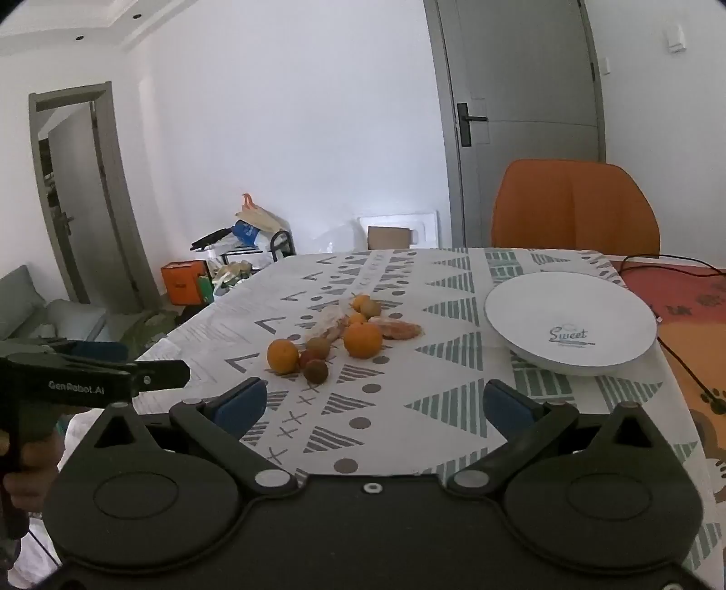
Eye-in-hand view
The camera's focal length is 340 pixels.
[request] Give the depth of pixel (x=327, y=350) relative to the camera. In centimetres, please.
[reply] Its depth is about 37.9 centimetres.
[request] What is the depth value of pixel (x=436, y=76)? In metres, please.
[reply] It's about 1.453 metres away.
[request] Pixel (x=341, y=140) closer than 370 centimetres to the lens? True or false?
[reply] true
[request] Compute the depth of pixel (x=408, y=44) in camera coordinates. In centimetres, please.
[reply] About 140.5 centimetres from the camera.
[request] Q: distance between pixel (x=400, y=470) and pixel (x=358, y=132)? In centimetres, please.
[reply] Estimated: 182.0 centimetres.
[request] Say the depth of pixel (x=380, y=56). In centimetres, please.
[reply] 147.6 centimetres.
